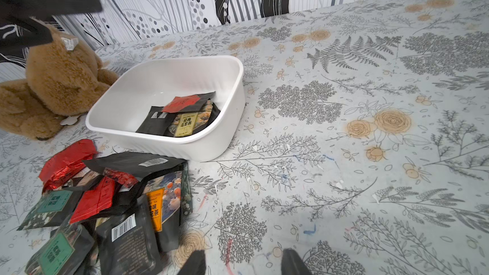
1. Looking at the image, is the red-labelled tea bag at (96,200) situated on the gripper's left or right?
left
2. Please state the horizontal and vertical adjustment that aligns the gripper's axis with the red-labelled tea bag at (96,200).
188 mm left; 71 mm down
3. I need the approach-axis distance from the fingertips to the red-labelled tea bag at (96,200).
125 mm
